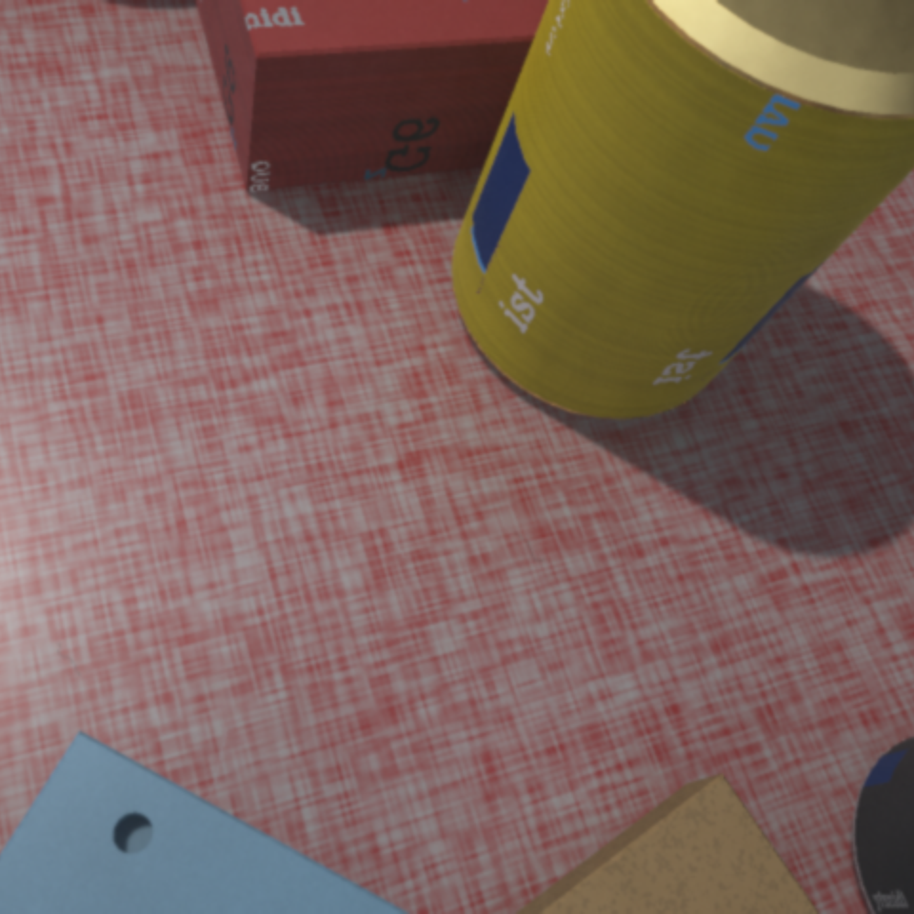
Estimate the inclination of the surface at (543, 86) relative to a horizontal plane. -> About 90°
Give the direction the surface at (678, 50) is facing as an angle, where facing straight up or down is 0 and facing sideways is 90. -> About 90°
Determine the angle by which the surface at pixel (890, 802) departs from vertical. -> About 0°
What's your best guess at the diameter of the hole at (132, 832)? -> About 0.005 metres
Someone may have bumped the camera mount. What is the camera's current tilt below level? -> About 62°
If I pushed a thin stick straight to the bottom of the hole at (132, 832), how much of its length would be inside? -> About 0.004 metres
